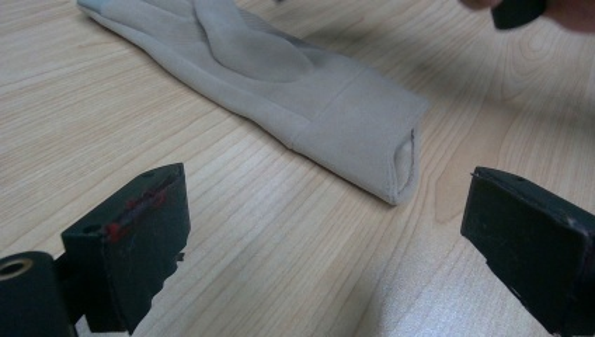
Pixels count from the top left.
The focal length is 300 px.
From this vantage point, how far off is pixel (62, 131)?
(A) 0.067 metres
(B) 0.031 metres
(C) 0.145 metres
C

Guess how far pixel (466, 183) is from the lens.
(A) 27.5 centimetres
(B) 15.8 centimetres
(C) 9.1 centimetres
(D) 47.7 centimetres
B

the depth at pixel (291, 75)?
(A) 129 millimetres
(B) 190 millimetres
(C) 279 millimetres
B

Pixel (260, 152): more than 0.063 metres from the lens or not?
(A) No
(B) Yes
B

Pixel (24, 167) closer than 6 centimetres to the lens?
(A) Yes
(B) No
B

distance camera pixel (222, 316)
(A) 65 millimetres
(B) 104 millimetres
B

